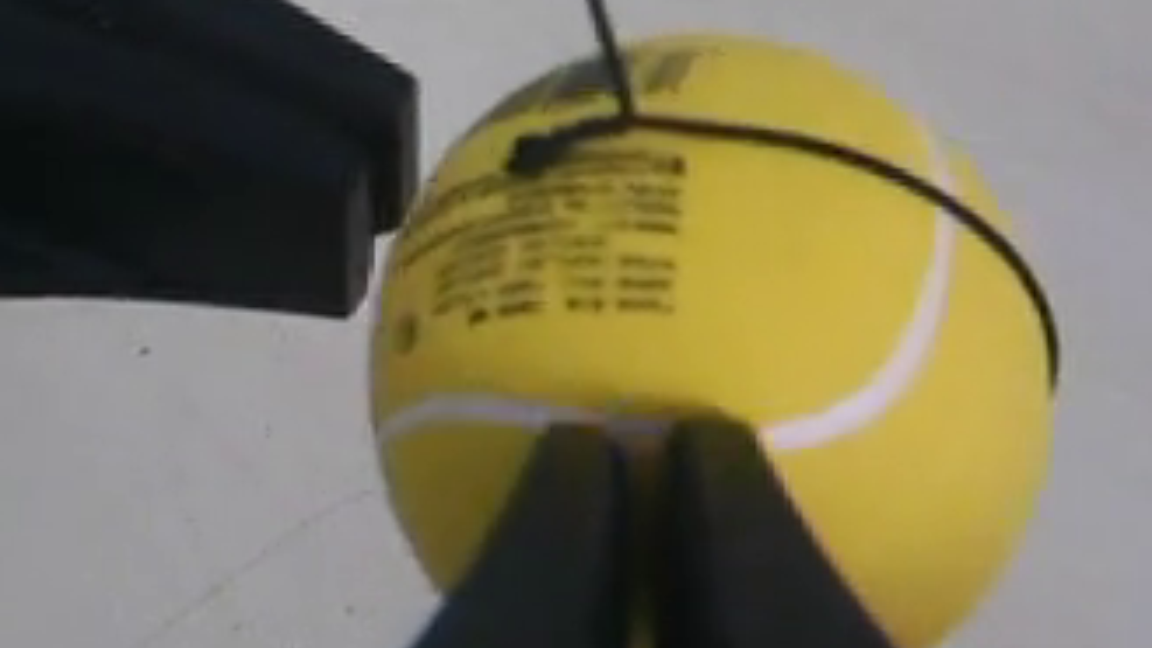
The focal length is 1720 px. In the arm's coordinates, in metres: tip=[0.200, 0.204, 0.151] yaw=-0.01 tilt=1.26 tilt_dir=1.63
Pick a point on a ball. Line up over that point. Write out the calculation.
Ball: pixel (712, 348)
Going straight down, the gripper lands at: (649, 544)
Error right in the picture ≈ 0.007 m
Error up in the picture ≈ 0.004 m
Picture right, in the arm's axes = (cos(yaw), sin(yaw)) = (cos(-0.01), sin(-0.01)) = (1.000, -0.010)
Picture up, in the arm's axes = (-sin(yaw), cos(yaw)) = (0.010, 1.000)
Move = error right * picture right + error up * picture up = 0.007 * (1.000, -0.010) + 0.004 * (0.010, 1.000) = (0.007, 0.004) m
Target = tip + move = (0.200, 0.204) + (0.007, 0.004) = (0.207, 0.208) m
Length of the move = sqrt(0.007^2 + 0.004^2) = 0.008 m
Already lined up (within 0.02 m)? 0.008 < 0.02, so yes
